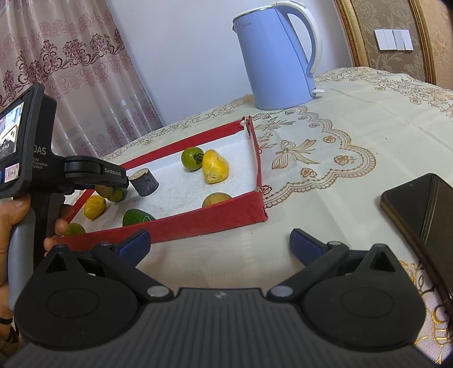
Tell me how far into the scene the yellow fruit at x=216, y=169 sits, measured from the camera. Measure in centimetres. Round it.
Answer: ~25 centimetres
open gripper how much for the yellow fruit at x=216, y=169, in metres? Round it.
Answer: ~0.03 metres
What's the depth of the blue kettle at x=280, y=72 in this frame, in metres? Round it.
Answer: ~0.38 metres
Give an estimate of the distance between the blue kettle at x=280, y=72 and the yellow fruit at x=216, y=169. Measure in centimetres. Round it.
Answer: ~28 centimetres
